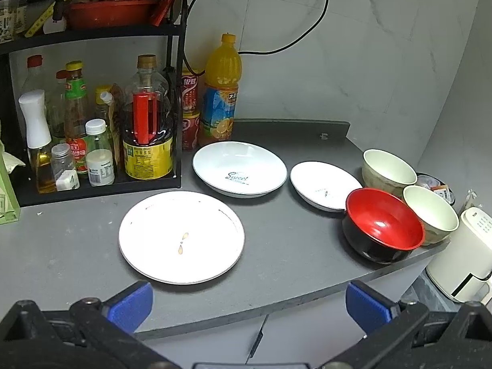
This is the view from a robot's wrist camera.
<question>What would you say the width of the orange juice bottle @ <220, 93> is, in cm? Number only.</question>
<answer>7.4</answer>
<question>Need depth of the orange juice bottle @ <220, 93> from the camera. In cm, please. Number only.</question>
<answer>62.5</answer>
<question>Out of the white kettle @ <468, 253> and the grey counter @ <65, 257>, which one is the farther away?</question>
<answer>white kettle</answer>
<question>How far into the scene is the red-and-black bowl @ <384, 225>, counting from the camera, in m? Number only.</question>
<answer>0.573</answer>
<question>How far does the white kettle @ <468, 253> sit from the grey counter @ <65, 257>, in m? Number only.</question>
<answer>0.994</answer>
